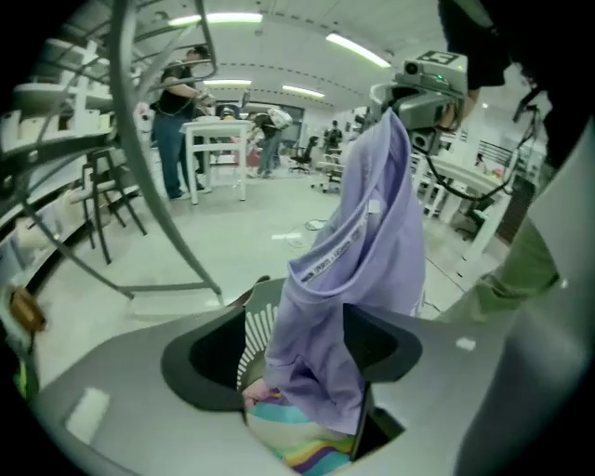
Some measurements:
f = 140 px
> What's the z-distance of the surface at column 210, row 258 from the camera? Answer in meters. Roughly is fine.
Approximately 0.66 meters.
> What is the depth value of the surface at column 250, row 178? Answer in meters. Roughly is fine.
Looks like 2.49 meters.
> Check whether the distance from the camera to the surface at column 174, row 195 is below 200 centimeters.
yes
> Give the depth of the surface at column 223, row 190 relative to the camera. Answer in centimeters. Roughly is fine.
Approximately 171 centimeters.
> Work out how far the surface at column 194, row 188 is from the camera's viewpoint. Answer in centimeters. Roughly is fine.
116 centimeters.
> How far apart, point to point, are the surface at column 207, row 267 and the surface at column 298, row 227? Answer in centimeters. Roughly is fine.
Approximately 66 centimeters.
